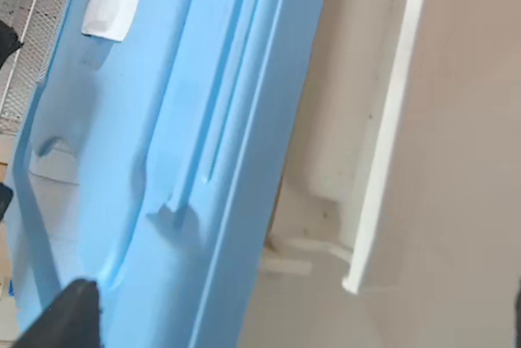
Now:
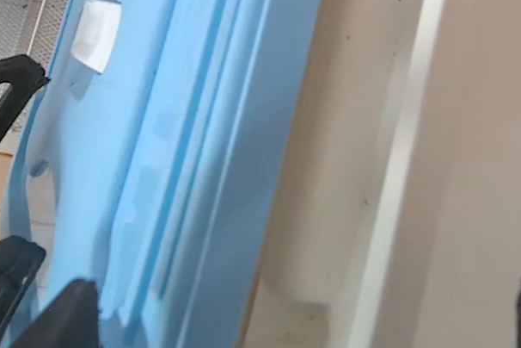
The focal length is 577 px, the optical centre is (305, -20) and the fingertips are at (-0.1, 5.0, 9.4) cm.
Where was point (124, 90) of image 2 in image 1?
[151, 44]
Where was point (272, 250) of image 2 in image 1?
[295, 153]
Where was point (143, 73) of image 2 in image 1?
[172, 25]
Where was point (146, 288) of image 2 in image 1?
[193, 182]
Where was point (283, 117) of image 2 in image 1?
[306, 40]
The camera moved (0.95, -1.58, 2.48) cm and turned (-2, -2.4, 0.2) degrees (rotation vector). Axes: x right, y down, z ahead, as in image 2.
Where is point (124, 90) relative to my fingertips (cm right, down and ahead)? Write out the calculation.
Same point in image 1: (151, 44)
Lens distortion: small
Without the rotation = (151, 44) rotated by (2, 2.4, -0.2) degrees = (177, 24)
Disparity in y = 24 - 90 = -66 px
Pixels from centre = 24 - (-20) = 44 px
Depth = (focal length × move down - pixels from centre × move ahead) / disparity = (577 × (-1.58) - 44 × 2.48) / (-66) = (-911.66 - 109.12) / (-66) = -1020.78 / (-66) = 15.5 cm
Right of the camera ≈ -4.9 cm
Down from the camera ≈ 2.8 cm
Offset = (right, down, depth) - fingertips = (-4.9, 2.8, 15.5) - (-0.1, 5.0, 9.4) = (-4.8, -2.2, 6.1) cm
If I closed now, would that point be between the fingertips? no
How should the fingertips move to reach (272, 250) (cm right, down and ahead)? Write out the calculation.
Same point in image 1: (295, 153)
Lens distortion: small
Without the rotation = (295, 153) rotated by (2, 2.4, -0.2) degrees = (320, 131)
Disparity in y = 131 - 250 = -119 px
Pixels from centre = 131 - (-20) = 151 px
Depth = (focal length × move down - pixels from centre × move ahead) / disparity = (577 × (-1.58) - 151 × 2.48) / (-119) = (-911.66 - 374.48) / (-119) = -1286.14 / (-119) = 10.8 cm
Right of the camera ≈ -0.6 cm
Down from the camera ≈ 4.7 cm
Offset = (right, down, depth) - fingertips = (-0.6, 4.7, 10.8) - (-0.1, 5.0, 9.4) = (-0.5, -0.3, 1.4) cm
If I closed now, would that point be between the fingertips? maybe
